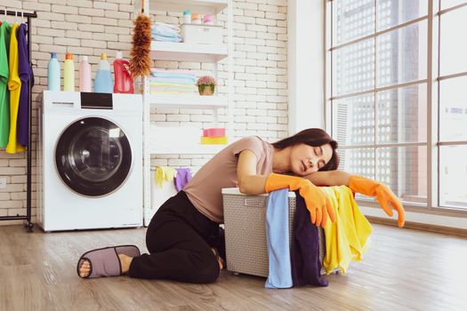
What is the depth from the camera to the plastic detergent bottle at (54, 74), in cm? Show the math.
Edge pixels: (54, 52), (54, 90)
Real size parallel to the image plane ≈ 27.6 cm
Size in pixels = 90 - 52 = 38 px
Focal length ≈ 540 px
Depth = focal length · real size / size in pixels = 540 · 27.6 / 38 = 392.2 cm
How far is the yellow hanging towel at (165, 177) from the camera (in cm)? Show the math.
Edge pixels: (154, 176), (176, 176)
Real size parallel to the image plane ≈ 17.1 cm
Size in pixels = 176 - 154 = 22 px
Depth = focal length · real size / size in pixels = 540 · 17.1 / 22 = 419.7 cm
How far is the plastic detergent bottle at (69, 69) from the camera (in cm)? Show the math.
Edge pixels: (68, 52), (69, 91)
Real size parallel to the image plane ≈ 28.3 cm
Size in pixels = √((69 - 68)² + (91 - 52)²) = 39 px
Depth = focal length · real size / size in pixels = 540 · 28.3 / 39 = 391.8 cm
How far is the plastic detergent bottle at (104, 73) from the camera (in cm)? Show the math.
Edge pixels: (103, 53), (103, 93)
Real size parallel to the image plane ≈ 29.8 cm
Size in pixels = 93 - 53 = 40 px
Depth = focal length · real size / size in pixels = 540 · 29.8 / 40 = 402.3 cm
